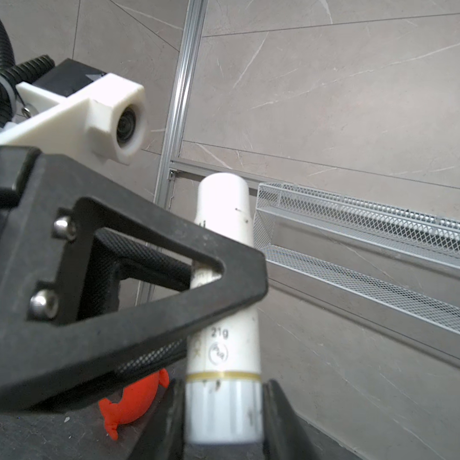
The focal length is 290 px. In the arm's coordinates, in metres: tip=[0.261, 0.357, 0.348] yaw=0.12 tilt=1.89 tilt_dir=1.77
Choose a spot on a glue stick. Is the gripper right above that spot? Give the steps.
Glue stick: at (223, 326)
Where the gripper would land: (221, 392)
Error right in the image ≈ -0.004 m
Error up in the image ≈ -0.002 m
Image right, in the arm's axes = (cos(yaw), sin(yaw)) = (cos(0.12), sin(0.12)) = (0.993, 0.120)
Image up, in the arm's axes = (-sin(yaw), cos(yaw)) = (-0.120, 0.993)
Move = error right × image right + error up × image up = -0.004 × (0.993, 0.120) + (-0.002) × (-0.120, 0.993) = (-0.004, -0.002) m
Target = tip + move = (0.261, 0.357) + (-0.004, -0.002) = (0.257, 0.355) m
Length of the move = √((-0.004)² + (-0.002)²) = 0.004 m
Lined up (within 0.02 m)? 0.004 < 0.02, so yes
